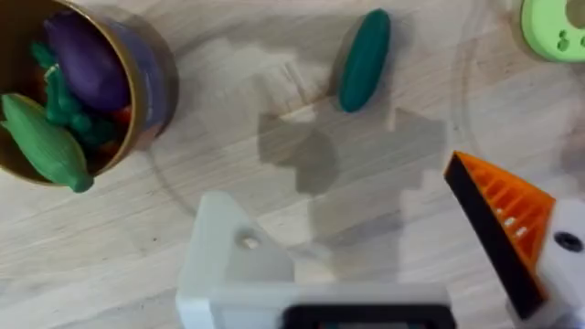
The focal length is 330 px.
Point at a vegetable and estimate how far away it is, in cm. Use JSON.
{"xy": [365, 59], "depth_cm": 30.2}
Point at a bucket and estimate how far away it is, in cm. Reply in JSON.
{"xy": [150, 87], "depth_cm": 28.1}
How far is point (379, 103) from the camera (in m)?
0.336
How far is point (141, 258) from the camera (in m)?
0.373
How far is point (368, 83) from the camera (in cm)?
30.6
